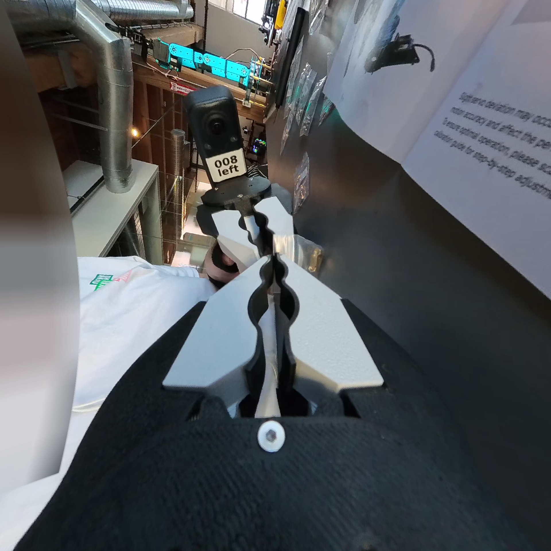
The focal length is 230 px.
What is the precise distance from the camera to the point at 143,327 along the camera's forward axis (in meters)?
0.252

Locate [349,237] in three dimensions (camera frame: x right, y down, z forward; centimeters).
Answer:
(5.0, -2.6, 15.8)

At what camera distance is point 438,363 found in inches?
3.36

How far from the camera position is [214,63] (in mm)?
675

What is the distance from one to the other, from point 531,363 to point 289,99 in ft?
1.694

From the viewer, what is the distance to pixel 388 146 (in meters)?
0.123

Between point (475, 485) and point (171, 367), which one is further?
point (171, 367)

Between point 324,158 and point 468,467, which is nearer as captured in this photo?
point 468,467

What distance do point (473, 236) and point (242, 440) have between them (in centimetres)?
9.6

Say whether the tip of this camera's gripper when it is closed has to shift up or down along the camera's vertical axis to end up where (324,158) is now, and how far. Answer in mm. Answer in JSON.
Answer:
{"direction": "up", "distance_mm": 102}

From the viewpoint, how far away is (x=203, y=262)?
4.620 meters

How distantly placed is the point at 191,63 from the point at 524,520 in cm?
98.2

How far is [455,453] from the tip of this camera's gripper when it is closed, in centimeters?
12.2

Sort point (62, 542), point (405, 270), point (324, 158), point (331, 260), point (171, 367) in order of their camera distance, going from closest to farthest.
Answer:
point (62, 542) < point (171, 367) < point (405, 270) < point (331, 260) < point (324, 158)

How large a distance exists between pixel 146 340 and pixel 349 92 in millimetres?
288

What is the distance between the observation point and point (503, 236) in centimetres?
7.0

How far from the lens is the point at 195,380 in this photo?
2.57 inches

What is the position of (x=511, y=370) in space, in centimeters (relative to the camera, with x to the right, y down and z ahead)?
(6.6, 2.7, 6.5)

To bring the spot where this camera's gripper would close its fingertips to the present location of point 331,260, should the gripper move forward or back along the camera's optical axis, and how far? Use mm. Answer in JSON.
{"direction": "forward", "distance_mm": 25}

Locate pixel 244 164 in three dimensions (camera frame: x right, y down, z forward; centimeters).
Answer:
(-3.4, -12.1, 25.3)

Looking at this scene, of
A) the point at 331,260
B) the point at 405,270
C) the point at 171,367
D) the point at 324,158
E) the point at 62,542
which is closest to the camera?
the point at 62,542

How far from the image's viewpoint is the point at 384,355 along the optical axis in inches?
2.86

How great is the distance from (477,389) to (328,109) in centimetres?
26.2

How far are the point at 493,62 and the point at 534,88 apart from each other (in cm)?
2.4

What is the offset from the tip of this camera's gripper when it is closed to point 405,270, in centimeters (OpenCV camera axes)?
(6.2, 1.1, -4.6)

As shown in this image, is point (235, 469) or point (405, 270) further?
point (405, 270)

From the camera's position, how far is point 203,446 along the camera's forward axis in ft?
0.160
